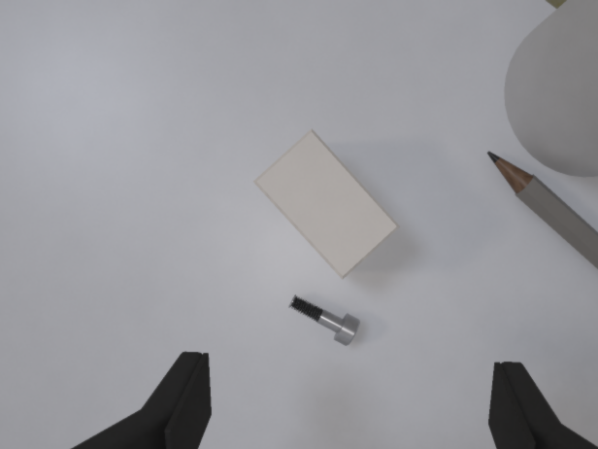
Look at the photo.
1. What's the forward offset of the spot at [265, 75] from the fingertips along the tool axis? Answer in millimetres. Reply in plain English.
Approx. 109 mm.
2. Report the block at [326, 204]'s offset above or below the gripper's aim line in the gripper's own frame. Answer in millimetres. Reply in plain English.
Nudge it 33 mm up.
3. Am I supposed to move up or down in my camera frame to point at the spot at [265, 75]? Reply in plain English.
Direction: up.
4. How far is it from the fingertips to the bolt at [328, 320]? Answer in millimetres. Reply in plain English.
Looks like 78 mm.
